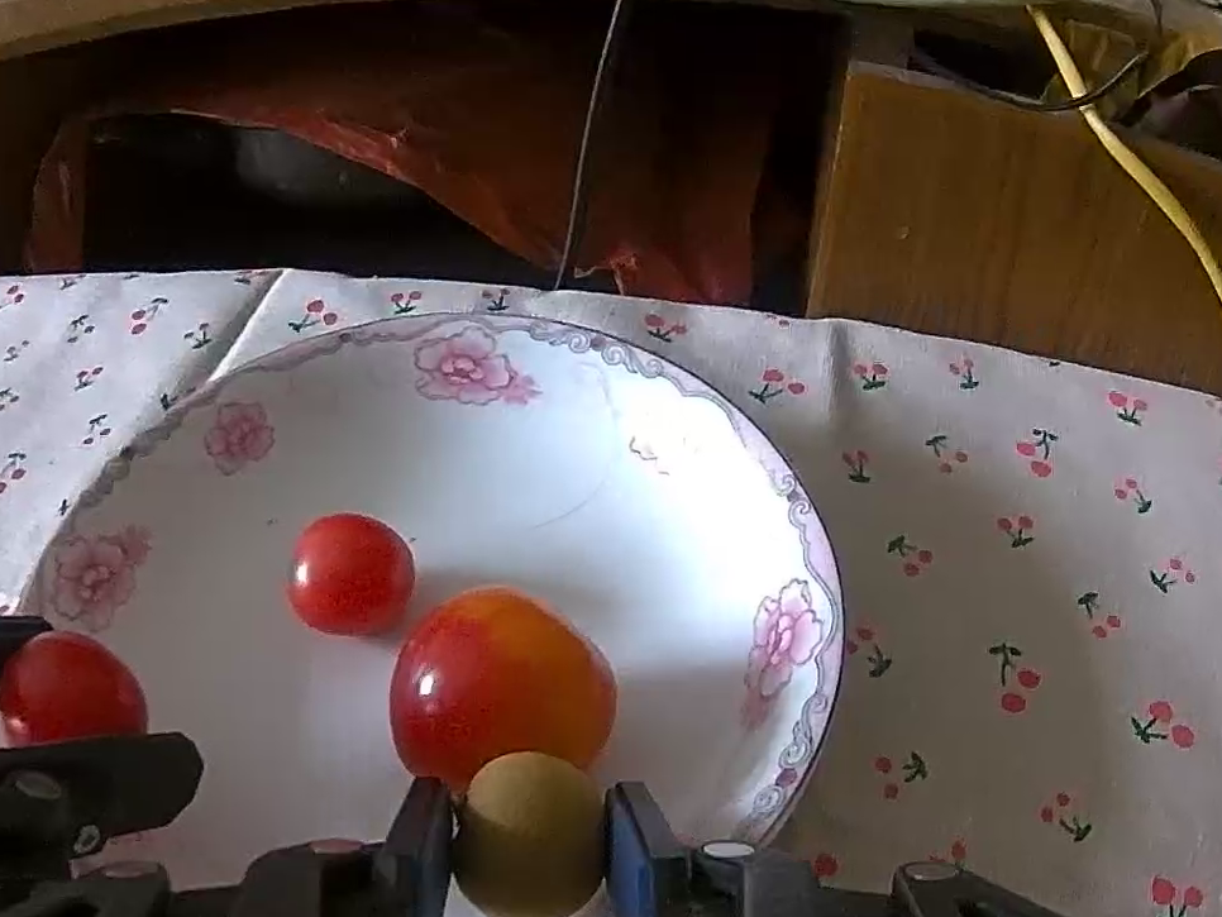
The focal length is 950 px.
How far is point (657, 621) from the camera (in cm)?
21.5
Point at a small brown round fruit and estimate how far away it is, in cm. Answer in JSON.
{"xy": [530, 839], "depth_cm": 12.9}
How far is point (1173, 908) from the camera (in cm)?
16.1
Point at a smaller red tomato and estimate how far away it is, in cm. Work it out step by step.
Location: (353, 573)
Edges: (292, 567), (416, 584)
Size in pixels = √((416 - 292)² + (584 - 567)²) = 125 px
True size ≈ 2.9 cm
Distance = focal length · true size / size in pixels = 950 · 2.9 / 125 = 22.0 cm
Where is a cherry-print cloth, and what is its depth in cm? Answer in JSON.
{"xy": [1082, 595], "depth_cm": 21.4}
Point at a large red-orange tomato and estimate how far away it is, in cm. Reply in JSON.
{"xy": [504, 698], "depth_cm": 16.7}
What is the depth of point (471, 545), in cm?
23.5
